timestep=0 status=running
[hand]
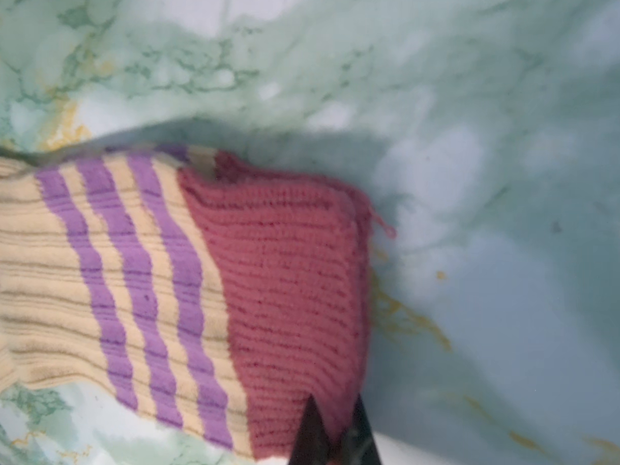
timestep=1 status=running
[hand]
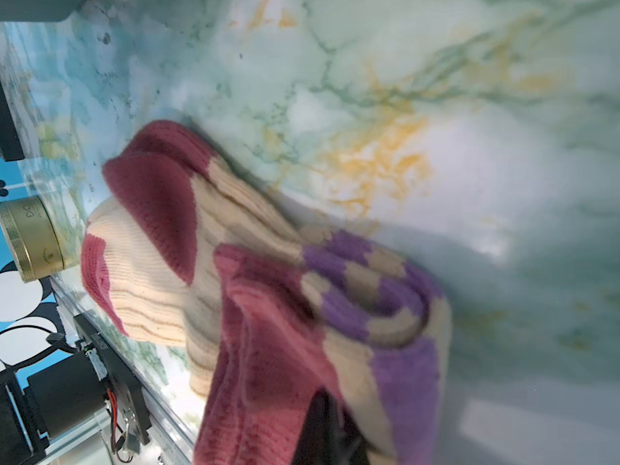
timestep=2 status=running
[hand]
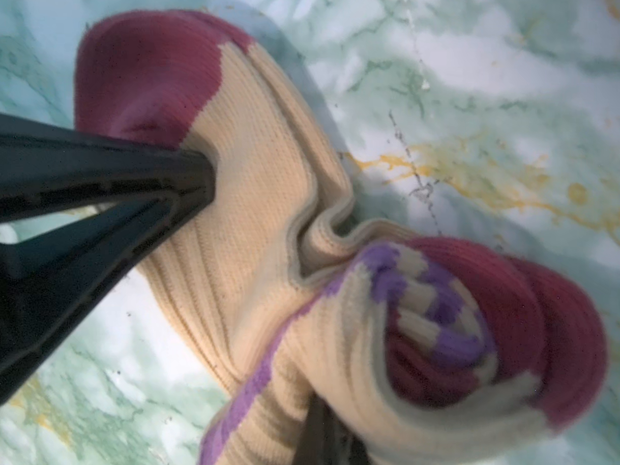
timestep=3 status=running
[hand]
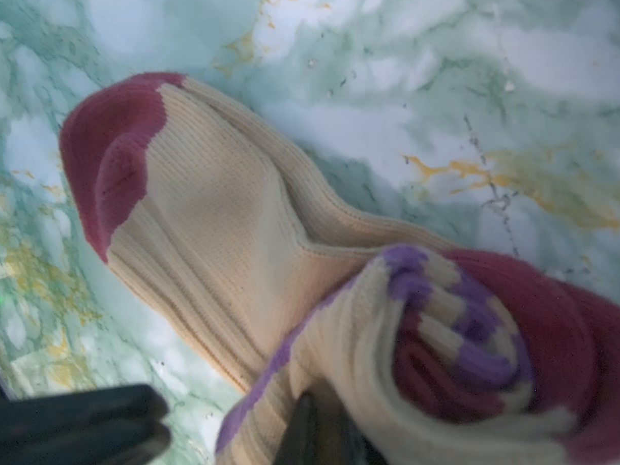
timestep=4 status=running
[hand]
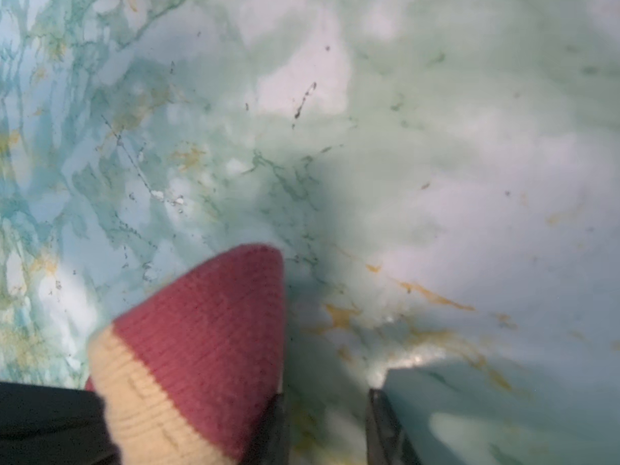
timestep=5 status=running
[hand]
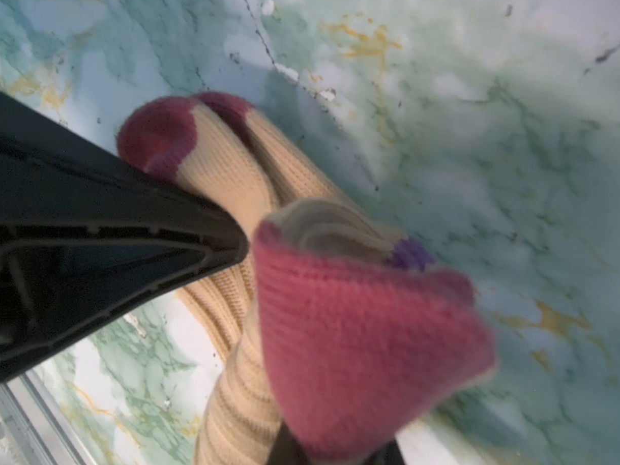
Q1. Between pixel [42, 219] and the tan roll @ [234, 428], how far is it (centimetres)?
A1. roughly 6.9 cm

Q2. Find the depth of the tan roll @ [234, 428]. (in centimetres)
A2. Around 9.8 cm.

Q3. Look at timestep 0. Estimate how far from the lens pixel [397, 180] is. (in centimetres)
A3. I'd say 7.1 cm.

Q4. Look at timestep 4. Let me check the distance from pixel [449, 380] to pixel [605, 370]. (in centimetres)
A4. They're about 3.2 cm apart.

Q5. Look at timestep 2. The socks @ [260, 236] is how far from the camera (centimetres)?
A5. 11.0 cm or so.

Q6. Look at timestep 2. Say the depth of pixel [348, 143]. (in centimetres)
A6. It's 10.4 cm away.

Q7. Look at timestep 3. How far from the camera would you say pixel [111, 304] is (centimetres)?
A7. Depth: 16.9 cm.

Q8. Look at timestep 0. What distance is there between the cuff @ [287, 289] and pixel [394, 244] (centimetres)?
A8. 2.6 cm

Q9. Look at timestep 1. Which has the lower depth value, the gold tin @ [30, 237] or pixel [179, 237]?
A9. It looks like pixel [179, 237] is nearer.

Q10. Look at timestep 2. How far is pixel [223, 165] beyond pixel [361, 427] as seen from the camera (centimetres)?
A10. Pixel [223, 165] is farther by 4.6 cm.

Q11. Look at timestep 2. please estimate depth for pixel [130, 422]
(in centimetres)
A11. Its depth is about 16.1 cm.

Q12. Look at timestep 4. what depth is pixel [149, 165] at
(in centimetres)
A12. I'd say 16.3 cm.

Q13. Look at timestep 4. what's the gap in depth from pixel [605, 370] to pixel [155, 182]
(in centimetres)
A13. Pixel [155, 182] sits 9.4 cm further back.

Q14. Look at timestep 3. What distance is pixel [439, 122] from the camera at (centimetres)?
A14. That's 9.2 cm.

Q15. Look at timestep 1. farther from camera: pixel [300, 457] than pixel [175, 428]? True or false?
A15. false

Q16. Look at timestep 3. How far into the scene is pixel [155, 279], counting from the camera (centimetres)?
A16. I'd estimate 12.9 cm.

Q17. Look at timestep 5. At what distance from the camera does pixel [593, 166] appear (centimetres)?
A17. Its depth is about 7.8 cm.

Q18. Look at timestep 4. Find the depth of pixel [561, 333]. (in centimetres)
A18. About 7.0 cm.

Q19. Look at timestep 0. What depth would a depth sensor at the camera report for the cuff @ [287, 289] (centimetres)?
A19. Roughly 8.1 cm from the viewpoint.

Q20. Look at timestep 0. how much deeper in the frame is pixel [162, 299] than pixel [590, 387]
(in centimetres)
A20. Depth difference is 3.8 cm.

